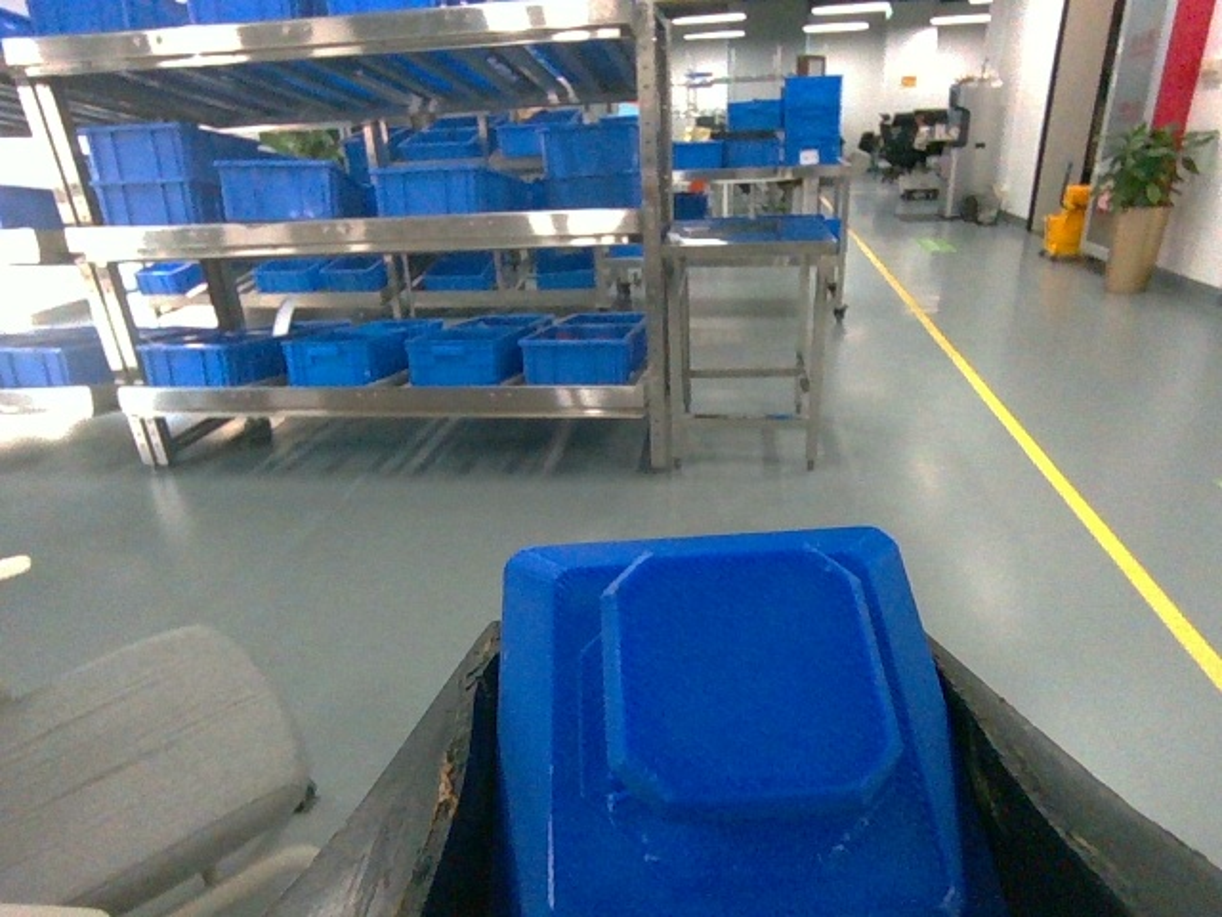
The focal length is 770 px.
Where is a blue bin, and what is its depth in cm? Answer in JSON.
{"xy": [722, 746], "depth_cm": 6.8}
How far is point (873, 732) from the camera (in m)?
0.066
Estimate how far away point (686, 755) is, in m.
0.067
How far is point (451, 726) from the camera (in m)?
0.073
